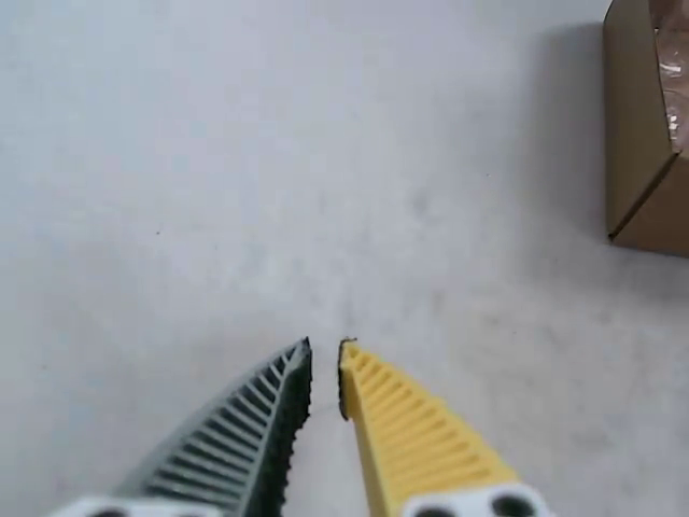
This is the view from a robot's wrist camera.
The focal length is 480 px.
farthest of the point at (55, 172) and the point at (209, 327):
point at (55, 172)
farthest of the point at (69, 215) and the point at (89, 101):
point at (89, 101)
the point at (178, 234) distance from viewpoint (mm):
215
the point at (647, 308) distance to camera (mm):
189
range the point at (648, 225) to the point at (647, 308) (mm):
32
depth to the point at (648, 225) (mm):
189
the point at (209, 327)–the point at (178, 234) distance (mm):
49
